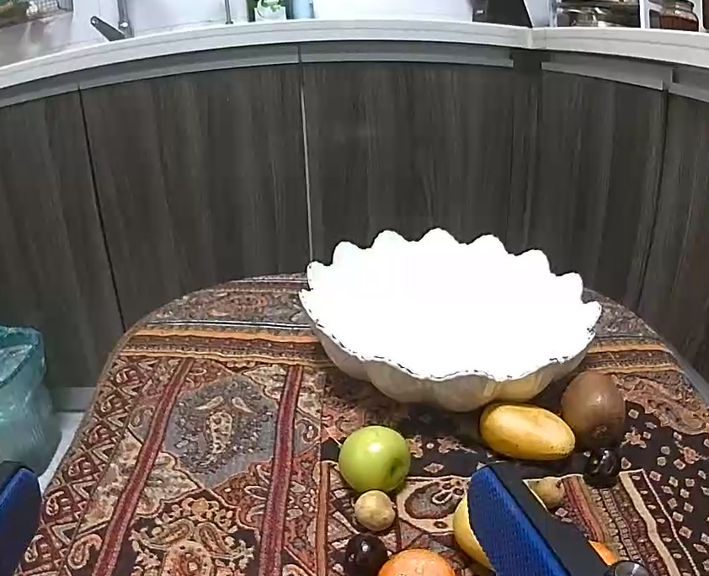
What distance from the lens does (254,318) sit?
56.3 cm

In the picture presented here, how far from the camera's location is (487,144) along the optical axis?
952 millimetres

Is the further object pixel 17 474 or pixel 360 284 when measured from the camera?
pixel 360 284

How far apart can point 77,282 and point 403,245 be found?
2.346 feet

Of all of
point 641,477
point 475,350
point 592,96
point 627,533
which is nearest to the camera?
point 627,533

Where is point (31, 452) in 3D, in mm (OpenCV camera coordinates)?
(-667, 347, 895)

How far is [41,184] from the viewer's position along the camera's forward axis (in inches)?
33.86

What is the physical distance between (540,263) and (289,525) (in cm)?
38.9

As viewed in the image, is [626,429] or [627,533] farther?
[626,429]

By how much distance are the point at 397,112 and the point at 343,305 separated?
1.666 ft

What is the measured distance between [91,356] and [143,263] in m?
0.27

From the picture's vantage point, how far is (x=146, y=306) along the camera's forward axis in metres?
1.00

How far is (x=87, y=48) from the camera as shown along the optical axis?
75.2 centimetres

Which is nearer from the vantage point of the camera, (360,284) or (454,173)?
(360,284)

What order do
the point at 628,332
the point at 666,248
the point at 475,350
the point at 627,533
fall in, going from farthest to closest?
the point at 666,248, the point at 628,332, the point at 475,350, the point at 627,533

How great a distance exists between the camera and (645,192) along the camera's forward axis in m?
0.63

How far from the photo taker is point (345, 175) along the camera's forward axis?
0.94 meters

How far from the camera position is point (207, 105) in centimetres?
85.3

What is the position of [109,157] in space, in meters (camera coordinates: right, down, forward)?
(-0.443, -0.250, 0.863)

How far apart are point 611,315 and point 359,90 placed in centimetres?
56.9

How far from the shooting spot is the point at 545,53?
845 mm

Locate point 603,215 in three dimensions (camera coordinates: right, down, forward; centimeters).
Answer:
(39.5, -11.6, 74.5)

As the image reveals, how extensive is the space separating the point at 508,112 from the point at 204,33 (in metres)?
0.57
